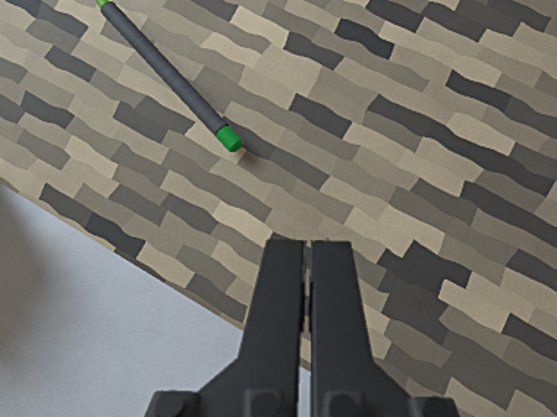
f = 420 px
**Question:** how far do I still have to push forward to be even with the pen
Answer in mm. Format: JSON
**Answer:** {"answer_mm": 106}

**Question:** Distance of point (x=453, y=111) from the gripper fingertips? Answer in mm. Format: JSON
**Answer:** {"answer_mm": 113}

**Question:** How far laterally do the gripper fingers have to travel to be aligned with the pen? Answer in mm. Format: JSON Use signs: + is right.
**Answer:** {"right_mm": -65}

